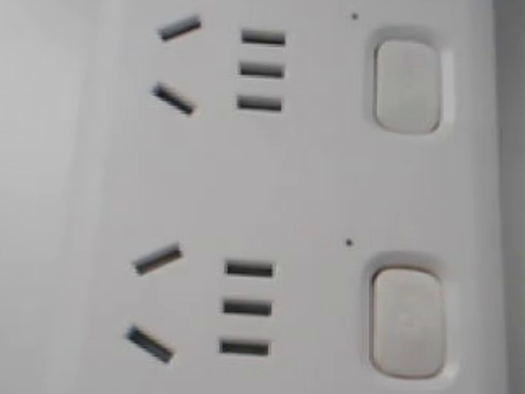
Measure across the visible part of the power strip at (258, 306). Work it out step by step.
True size ≈ 6.6 cm
Edges: (62, 306), (501, 306)
Size in pixels = 501 - 62 = 439 px
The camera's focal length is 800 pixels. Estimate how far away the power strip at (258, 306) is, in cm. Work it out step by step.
Depth = focal length * true size / size in pixels = 800 * 6.6 / 439 = 12.0 cm
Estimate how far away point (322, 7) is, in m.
0.133
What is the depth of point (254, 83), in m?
0.128
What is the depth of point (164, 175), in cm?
12.3
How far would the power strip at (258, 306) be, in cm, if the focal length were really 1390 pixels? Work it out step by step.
Depth = focal length * true size / size in pixels = 1390 * 6.6 / 439 = 20.9 cm
